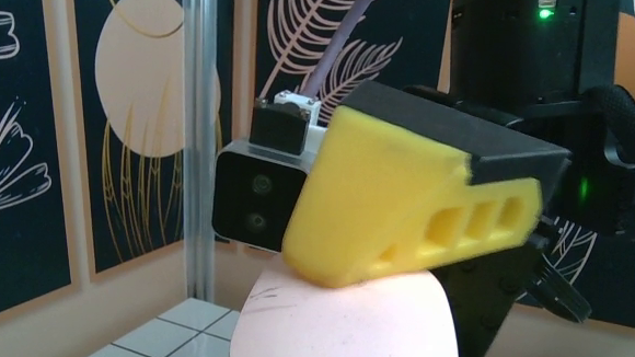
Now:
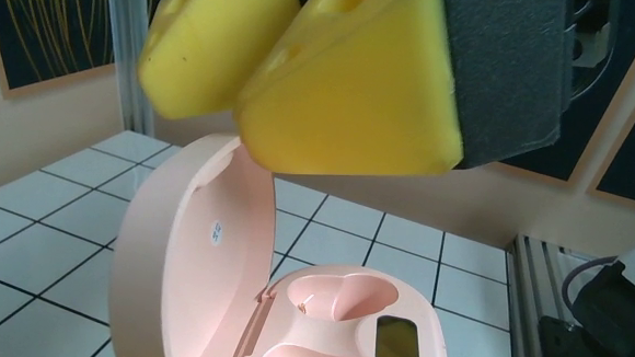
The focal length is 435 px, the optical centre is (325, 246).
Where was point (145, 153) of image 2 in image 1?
[206, 320]
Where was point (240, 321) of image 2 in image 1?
out of view
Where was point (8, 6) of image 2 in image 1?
[105, 206]
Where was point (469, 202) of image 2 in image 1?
[535, 354]
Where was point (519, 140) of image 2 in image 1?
moved
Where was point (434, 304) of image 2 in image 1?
out of view
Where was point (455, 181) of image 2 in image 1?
[518, 333]
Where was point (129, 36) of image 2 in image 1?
[198, 217]
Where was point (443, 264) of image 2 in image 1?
out of view
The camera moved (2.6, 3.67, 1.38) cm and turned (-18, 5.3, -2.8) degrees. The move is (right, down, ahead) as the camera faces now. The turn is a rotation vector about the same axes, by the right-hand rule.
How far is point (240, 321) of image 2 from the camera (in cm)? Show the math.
In image 1: out of view, so can't triangulate
Depth ≈ 9.4 cm
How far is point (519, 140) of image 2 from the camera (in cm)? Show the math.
In image 1: it moved, so can't triangulate
Depth ≈ 7.9 cm
